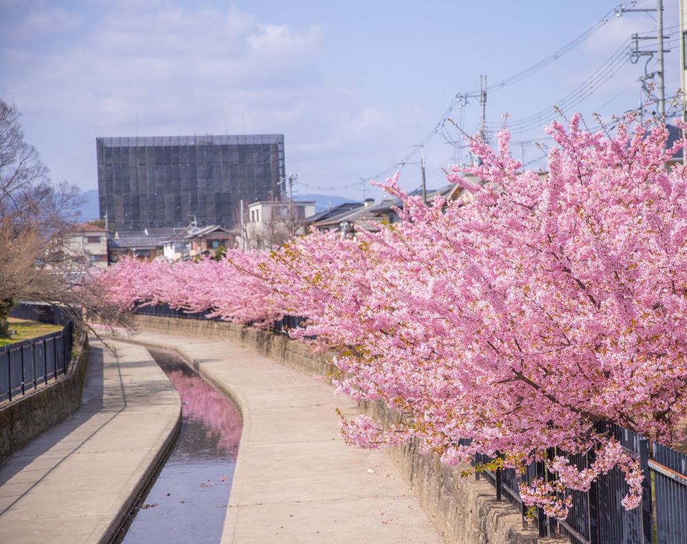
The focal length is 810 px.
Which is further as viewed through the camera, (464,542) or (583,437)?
(464,542)

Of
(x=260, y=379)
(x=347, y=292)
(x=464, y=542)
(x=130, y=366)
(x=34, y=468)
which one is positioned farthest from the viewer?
(x=130, y=366)

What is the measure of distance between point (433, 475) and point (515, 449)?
14.9 ft

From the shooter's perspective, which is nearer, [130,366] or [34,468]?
[34,468]

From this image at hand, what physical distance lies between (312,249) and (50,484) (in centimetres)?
966

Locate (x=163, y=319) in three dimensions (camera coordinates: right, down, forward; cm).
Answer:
(-1225, 320, 5522)

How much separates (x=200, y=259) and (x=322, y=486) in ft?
182

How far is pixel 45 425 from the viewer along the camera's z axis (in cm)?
1786

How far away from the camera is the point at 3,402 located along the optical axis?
15680mm

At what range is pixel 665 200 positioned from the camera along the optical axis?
7.45 m

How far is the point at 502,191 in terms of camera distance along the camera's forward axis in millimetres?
8047

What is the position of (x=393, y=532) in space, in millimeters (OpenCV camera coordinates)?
(639, 3344, 10430)

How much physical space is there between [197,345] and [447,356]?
34453mm

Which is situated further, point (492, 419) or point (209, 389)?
point (209, 389)

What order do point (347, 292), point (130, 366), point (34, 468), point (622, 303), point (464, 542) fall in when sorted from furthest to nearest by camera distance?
1. point (130, 366)
2. point (34, 468)
3. point (347, 292)
4. point (464, 542)
5. point (622, 303)

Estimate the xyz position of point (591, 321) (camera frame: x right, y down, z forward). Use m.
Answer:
(1.83, 0.36, 6.00)

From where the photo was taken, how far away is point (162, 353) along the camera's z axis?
41312mm

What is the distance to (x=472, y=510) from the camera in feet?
29.2

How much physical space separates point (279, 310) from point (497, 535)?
19317 millimetres

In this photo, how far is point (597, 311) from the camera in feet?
20.7

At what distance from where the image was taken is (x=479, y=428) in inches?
271

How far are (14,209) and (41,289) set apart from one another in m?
20.4

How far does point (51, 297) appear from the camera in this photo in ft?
75.5
